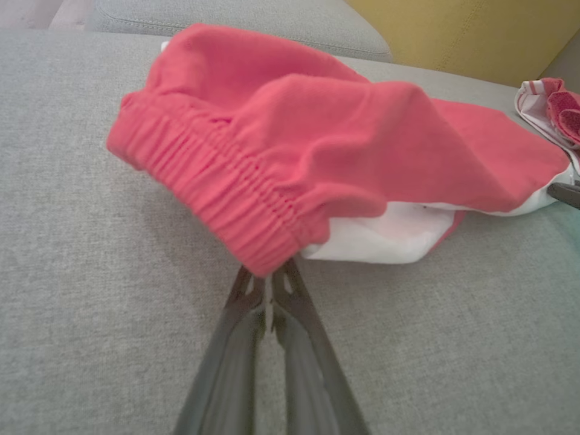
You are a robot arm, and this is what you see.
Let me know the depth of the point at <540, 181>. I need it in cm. 21.1 cm
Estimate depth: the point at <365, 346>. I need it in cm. 12.7 cm
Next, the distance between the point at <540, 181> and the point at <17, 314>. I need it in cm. 30.1 cm
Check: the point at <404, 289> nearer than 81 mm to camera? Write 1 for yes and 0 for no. 0
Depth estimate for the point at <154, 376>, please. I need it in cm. 9.8 cm
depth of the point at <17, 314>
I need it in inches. 3.8 in
